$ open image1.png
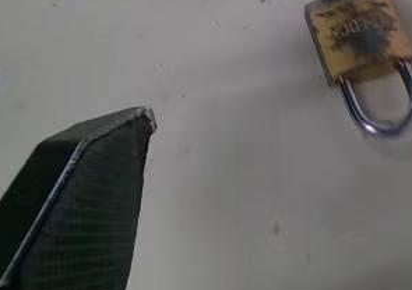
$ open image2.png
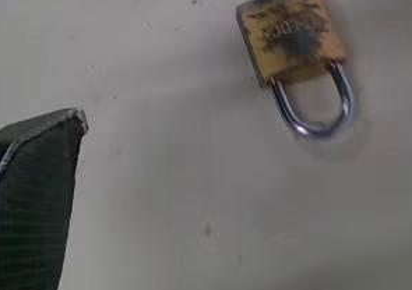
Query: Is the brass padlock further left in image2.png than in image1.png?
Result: Yes.
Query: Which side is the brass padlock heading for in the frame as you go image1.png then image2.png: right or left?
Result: Left.
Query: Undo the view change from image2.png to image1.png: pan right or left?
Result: Right.
